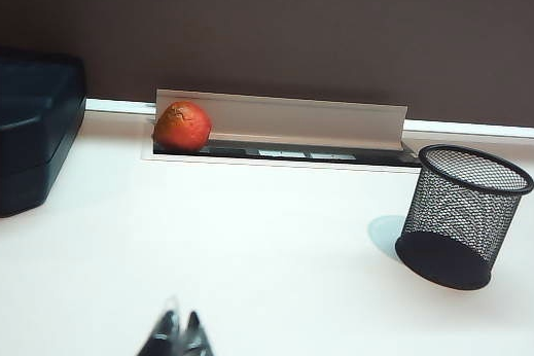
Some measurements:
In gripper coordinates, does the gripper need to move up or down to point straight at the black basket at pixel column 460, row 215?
You'd move down.
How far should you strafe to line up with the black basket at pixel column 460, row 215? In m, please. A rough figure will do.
Should be 0.20 m to the right.
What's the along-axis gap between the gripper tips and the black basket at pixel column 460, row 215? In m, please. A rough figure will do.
0.24 m ahead.
